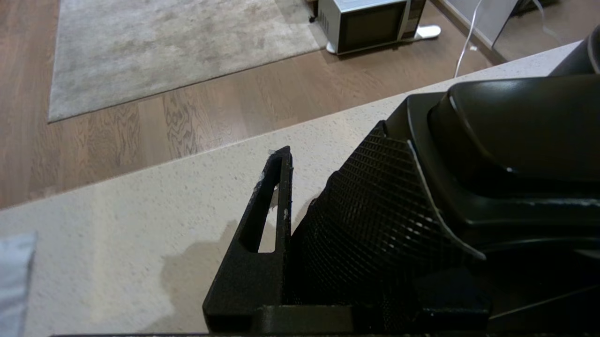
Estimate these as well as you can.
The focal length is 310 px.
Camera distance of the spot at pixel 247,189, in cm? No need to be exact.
About 39 centimetres.
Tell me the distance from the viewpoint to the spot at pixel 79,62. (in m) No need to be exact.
Its depth is about 1.81 metres.
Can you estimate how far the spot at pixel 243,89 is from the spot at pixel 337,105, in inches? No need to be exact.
It comes to 20 inches.
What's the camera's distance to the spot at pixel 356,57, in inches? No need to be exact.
Maybe 66 inches.
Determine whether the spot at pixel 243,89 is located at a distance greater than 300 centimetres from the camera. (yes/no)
no
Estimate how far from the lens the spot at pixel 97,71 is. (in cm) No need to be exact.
Estimated at 176 centimetres.
